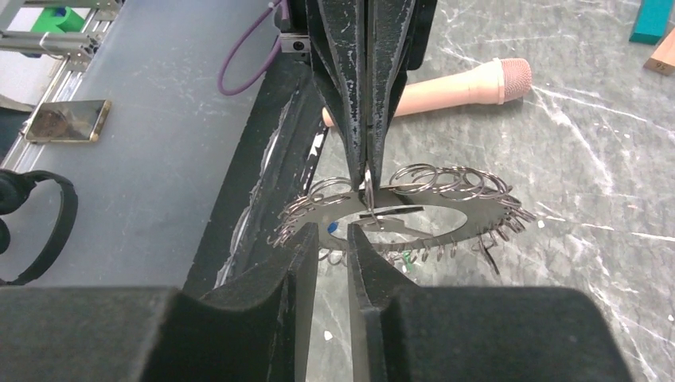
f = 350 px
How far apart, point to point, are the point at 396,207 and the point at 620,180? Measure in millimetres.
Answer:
Just about 298 millimetres.
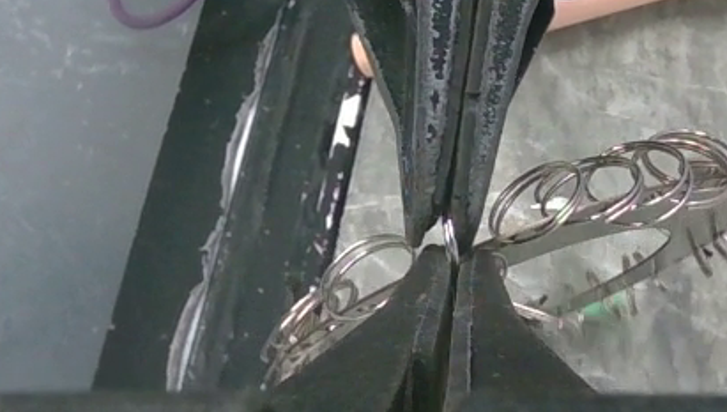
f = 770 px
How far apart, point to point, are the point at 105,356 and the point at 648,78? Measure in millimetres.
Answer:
Just about 320 millimetres.
